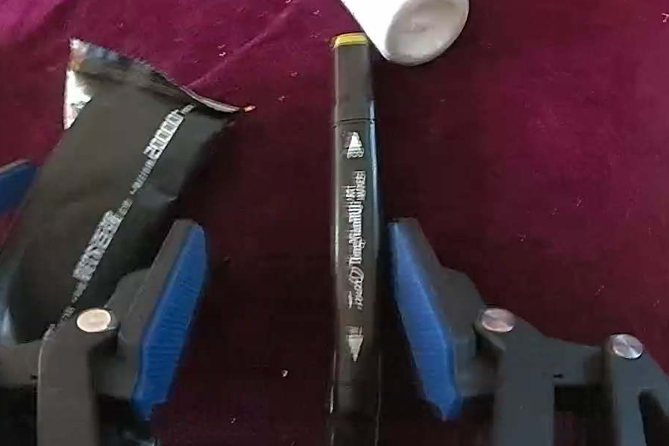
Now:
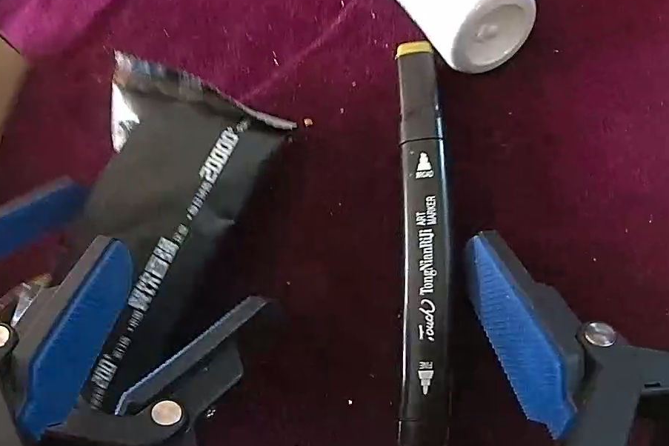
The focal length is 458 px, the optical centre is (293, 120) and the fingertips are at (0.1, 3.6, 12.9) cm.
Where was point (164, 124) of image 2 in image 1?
[112, 106]
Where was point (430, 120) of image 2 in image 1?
[363, 104]
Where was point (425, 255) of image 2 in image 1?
[354, 227]
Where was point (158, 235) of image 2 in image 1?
[104, 210]
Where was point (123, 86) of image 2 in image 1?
[76, 70]
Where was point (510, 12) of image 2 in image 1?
[442, 7]
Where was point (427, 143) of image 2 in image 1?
[358, 123]
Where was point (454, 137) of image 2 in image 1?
[386, 122]
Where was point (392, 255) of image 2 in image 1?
[323, 234]
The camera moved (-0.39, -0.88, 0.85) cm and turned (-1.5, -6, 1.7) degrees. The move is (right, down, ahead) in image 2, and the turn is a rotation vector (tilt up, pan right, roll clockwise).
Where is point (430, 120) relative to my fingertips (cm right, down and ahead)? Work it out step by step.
In image 1: (363, 104)
Lens distortion: small
Without the rotation = (363, 104) rotated by (1.5, 6, -1.7) degrees = (412, 89)
Disparity in y = 89 − 120 = -31 px
Pixels from centre = 89 − 120 = -31 px
Depth = (focal length × move down − pixels from centre × move ahead) / disparity = (458 × (-0.88) − (-31) × 0.85) / (-31) = (-403.04 − (-26.35)) / (-31) = -376.69 / (-31) = 12.2 cm
Right of the camera ≈ 3.8 cm
Down from the camera ≈ 0.0 cm
Offset = (right, down, depth) − fingertips = (3.8, 0.0, 12.2) − (0.1, 3.6, 12.9) = (3.7, -3.6, -0.7) cm
If I closed now, would that point be between the fingertips? no
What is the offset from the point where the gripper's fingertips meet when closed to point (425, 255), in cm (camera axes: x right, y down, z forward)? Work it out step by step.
In image 1: (354, 227)
Lens distortion: too large to triangulate
Estimated depth ≈ 10.3 cm
Right of the camera ≈ 3.2 cm
Down from the camera ≈ 3.2 cm
Offset = (right, down, depth) − fingertips = (3.2, 3.2, 10.3) − (0.1, 3.6, 12.9) = (3.1, -0.4, -2.6) cm
If I closed now, would that point be between the fingertips? maybe
